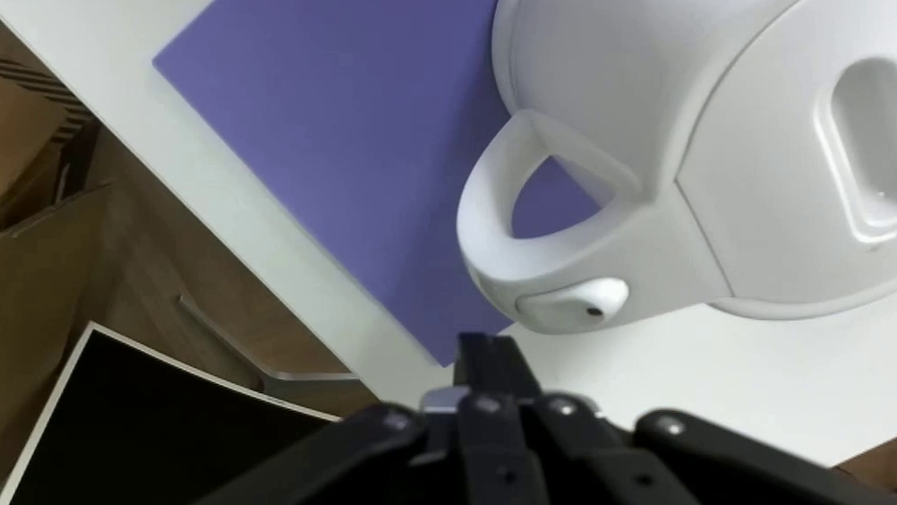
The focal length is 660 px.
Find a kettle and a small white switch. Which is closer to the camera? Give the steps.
Kettle: at (727, 100), depth ≈ 17.5 cm
Small white switch: at (571, 309), depth ≈ 21.8 cm
Compare the depths: 17.5 < 21.8
Closer to the camera: kettle
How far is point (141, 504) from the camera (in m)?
0.92
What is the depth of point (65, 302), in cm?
92.1
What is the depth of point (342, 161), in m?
0.37
